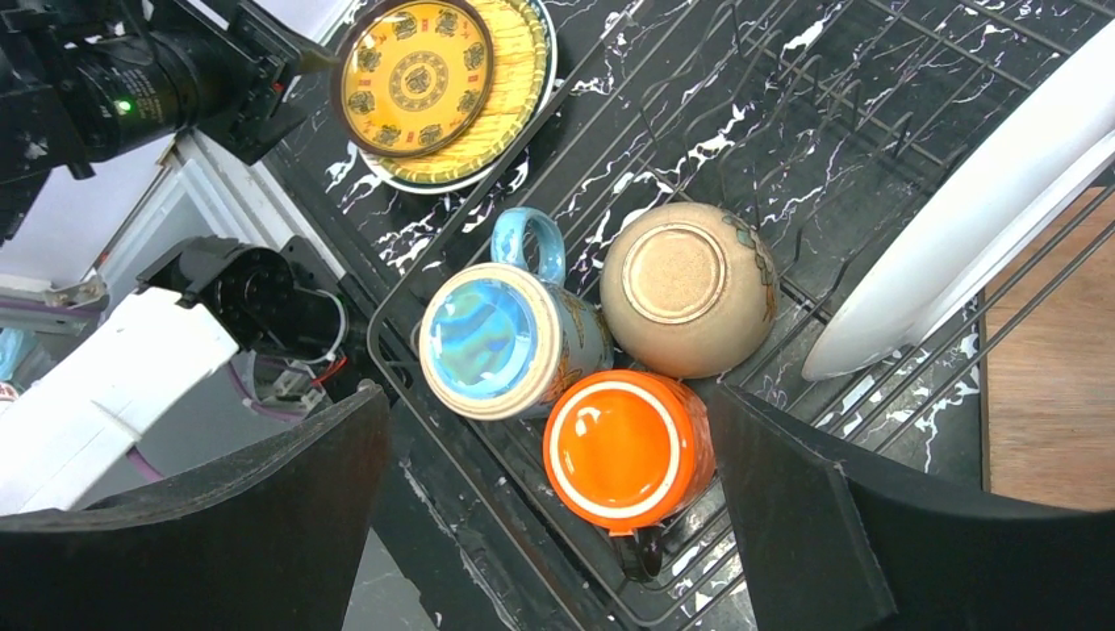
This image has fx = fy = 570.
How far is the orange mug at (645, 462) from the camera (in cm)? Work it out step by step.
Physical size ~ 8.4 cm
Edges: (567, 392), (689, 502)
Size in pixels = sqrt((689 - 567)**2 + (502 - 392)**2) = 164 px
Depth = focal length * physical size / size in pixels = 570 * 8.4 / 164 = 29.2 cm
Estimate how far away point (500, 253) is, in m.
0.321
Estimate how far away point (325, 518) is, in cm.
10.6
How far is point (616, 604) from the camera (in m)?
0.391
